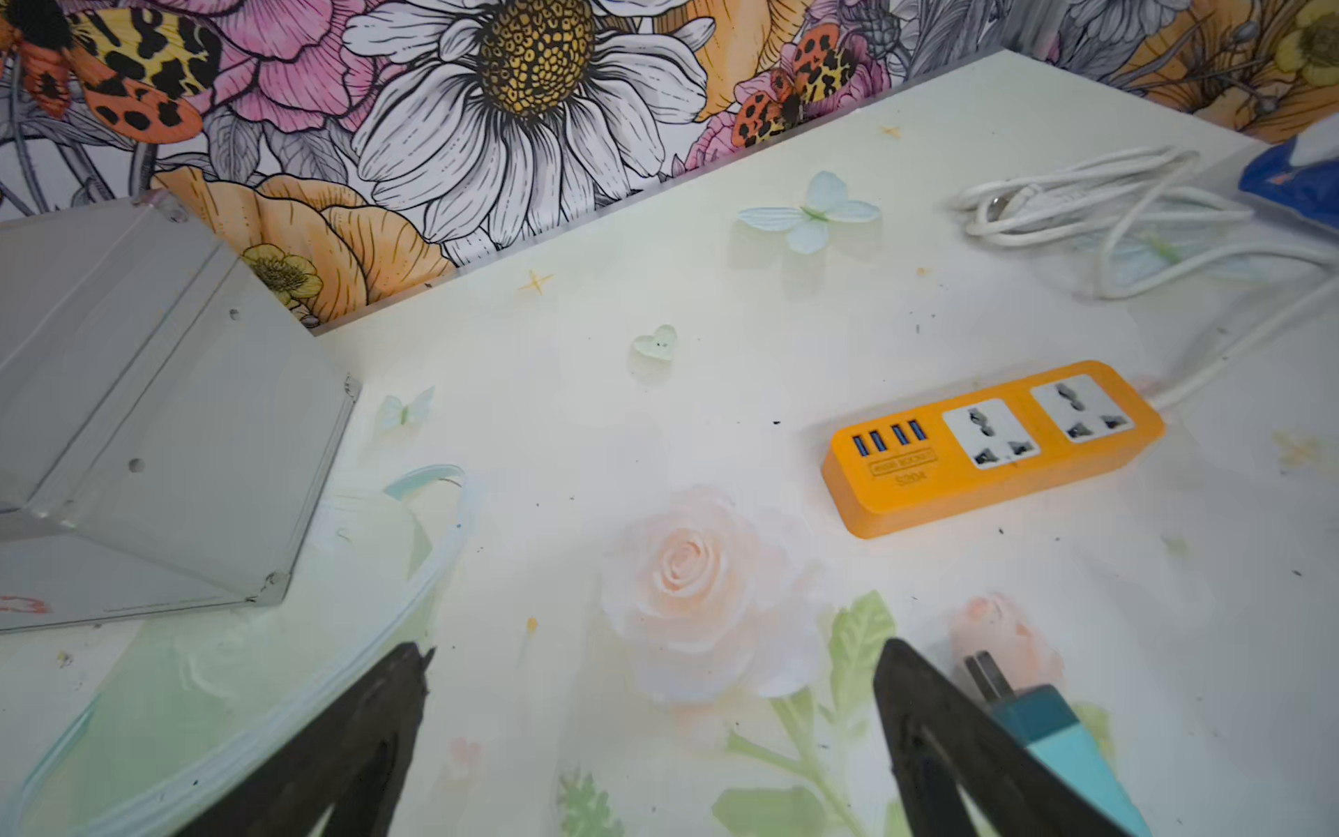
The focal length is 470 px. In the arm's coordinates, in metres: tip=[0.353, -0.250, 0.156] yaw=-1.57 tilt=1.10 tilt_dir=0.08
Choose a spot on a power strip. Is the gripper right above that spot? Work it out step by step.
Power strip: pixel (1053, 428)
Spot straight below the gripper: (705, 723)
Error right in the picture ≈ 0.188 m
Error up in the picture ≈ 0.118 m
Picture right, in the arm's axes = (cos(yaw), sin(yaw)) = (cos(-1.57), sin(-1.57)) = (0.001, -1.000)
Picture up, in the arm's axes = (-sin(yaw), cos(yaw)) = (1.000, 0.001)
Move = error right × picture right + error up × picture up = 0.188 × (0.001, -1.000) + 0.118 × (1.000, 0.001) = (0.118, -0.188) m
New position = tip + move = (0.353, -0.250) + (0.118, -0.188) = (0.471, -0.438) m
Length of the move = √(0.118² + (-0.188)²) = 0.222 m
Lined up (within 0.02 m)? 0.222 ≥ 0.02, so no
